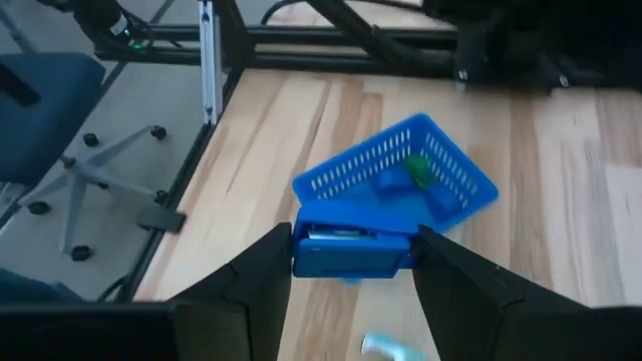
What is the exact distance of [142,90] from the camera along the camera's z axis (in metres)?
1.742

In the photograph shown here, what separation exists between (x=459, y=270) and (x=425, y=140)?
0.918 ft

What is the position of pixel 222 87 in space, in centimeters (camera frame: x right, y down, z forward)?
(-14.1, -13.3, 45.3)

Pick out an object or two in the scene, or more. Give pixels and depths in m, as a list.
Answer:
- blue stapler (353, 249): 0.095 m
- blue basket (401, 174): 0.355 m

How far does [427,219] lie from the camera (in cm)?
33.0

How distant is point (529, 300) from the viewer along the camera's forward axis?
6.0cm

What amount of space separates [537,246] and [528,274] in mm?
29

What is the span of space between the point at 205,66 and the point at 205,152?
4.52 inches

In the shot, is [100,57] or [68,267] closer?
[100,57]

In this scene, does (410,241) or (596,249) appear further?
(596,249)

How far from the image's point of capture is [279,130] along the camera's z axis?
42.0 centimetres

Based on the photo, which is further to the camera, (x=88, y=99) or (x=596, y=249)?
(x=88, y=99)

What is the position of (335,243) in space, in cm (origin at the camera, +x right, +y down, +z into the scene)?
(0.4, 1.7, 9.5)

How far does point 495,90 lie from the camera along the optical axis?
394 millimetres

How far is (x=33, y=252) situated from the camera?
1.360 metres

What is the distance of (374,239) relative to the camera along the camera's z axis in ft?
0.321

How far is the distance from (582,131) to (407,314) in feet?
0.895

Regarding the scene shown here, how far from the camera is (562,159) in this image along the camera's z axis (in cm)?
33.7
